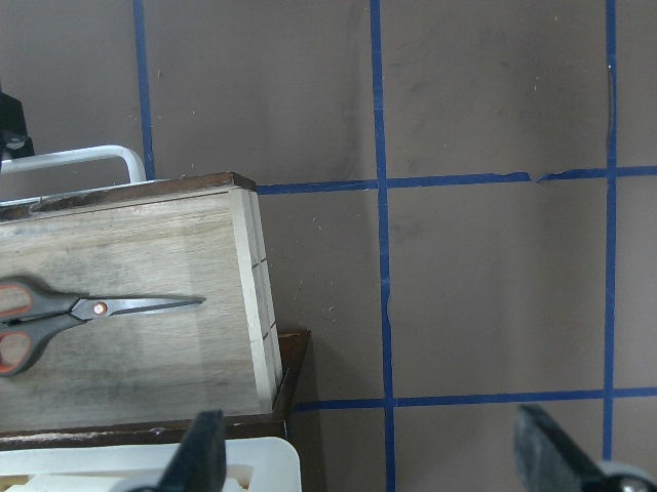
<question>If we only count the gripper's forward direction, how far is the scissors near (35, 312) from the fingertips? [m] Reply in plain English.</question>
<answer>Along where the gripper points, the separation between its tips and the scissors near (35, 312) is 0.207m.</answer>
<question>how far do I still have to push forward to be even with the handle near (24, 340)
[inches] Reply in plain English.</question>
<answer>The gripper's remaining advance to be level with the handle near (24, 340) is 8.1in.</answer>
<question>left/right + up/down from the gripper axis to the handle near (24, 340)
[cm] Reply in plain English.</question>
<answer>The in-plane displacement from the gripper axis to the handle near (24, 340) amounts to 25.4cm left and 3.7cm down.</answer>
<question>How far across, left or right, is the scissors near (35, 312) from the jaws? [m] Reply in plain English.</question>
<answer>Seen from the wrist camera, the scissors near (35, 312) is offset from the fingertips by 0.244m left.</answer>
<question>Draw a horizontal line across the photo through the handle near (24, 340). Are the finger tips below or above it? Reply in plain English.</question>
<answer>In the photo, the finger tips are below the handle near (24, 340).</answer>
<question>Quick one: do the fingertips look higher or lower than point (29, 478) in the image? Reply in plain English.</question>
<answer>In the image, the fingertips appear higher than point (29, 478).</answer>
